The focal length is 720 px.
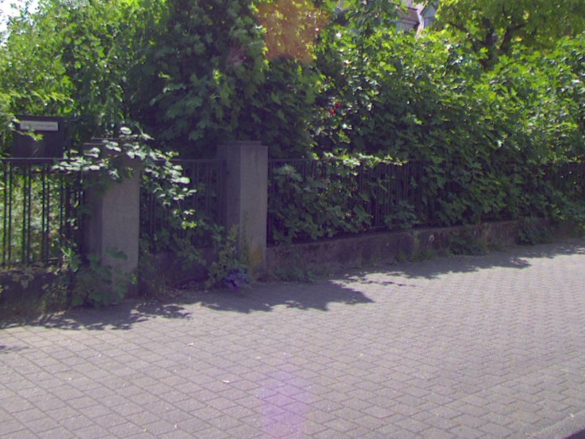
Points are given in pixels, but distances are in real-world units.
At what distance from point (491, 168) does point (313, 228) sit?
4.45 m

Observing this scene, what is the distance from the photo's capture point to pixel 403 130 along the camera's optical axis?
34.4ft

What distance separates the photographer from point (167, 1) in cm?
894

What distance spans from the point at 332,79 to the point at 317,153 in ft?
4.83

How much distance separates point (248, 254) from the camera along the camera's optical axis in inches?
309

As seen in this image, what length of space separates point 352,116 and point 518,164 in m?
3.42

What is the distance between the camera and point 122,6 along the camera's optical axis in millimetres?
8567

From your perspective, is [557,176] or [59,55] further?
[557,176]

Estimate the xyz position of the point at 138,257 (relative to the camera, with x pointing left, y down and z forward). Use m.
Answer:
(1.48, 0.35, 6.85)

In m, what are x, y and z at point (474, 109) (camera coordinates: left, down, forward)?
(-2.82, -1.65, 11.44)

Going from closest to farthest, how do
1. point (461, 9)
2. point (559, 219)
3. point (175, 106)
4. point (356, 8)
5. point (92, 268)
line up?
1. point (92, 268)
2. point (175, 106)
3. point (356, 8)
4. point (559, 219)
5. point (461, 9)

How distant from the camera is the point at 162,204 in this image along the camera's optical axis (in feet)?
23.8

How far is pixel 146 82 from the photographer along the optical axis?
8791 mm

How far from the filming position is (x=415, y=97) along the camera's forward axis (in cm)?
1065

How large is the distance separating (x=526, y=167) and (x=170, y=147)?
22.4ft

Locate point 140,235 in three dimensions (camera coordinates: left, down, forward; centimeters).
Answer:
(150, 15, 705)

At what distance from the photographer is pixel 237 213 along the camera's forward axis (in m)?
7.81

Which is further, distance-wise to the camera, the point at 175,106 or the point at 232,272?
the point at 175,106

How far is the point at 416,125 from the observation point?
1047cm

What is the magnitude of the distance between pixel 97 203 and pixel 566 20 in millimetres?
19431

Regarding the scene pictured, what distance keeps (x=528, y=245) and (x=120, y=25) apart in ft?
23.4

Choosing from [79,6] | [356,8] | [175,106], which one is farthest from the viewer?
[356,8]

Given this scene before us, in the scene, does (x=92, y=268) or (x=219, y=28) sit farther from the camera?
(x=219, y=28)
